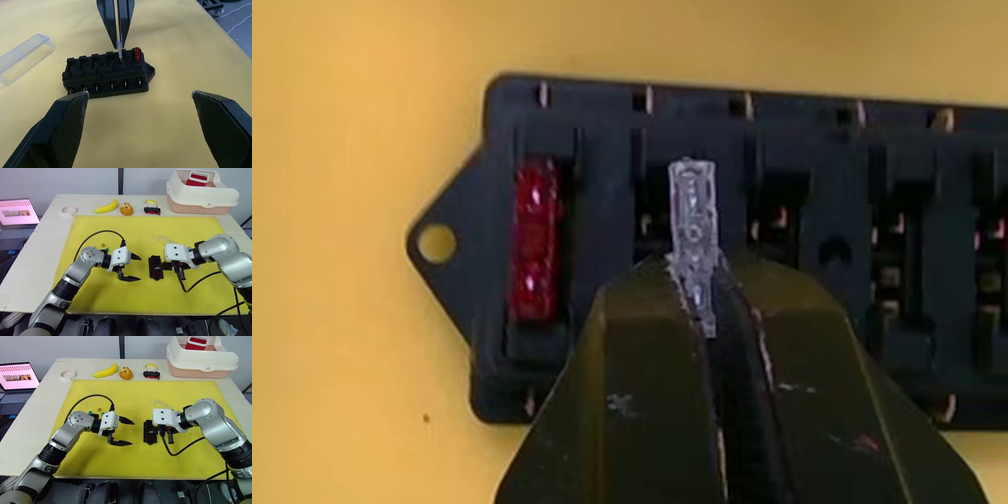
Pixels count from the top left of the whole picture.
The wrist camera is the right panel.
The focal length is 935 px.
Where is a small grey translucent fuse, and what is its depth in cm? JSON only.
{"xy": [690, 212], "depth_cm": 11.0}
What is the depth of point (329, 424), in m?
0.128
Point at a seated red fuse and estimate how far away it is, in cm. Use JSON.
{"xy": [535, 241], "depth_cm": 11.5}
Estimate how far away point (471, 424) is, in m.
0.132
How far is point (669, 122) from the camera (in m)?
0.119
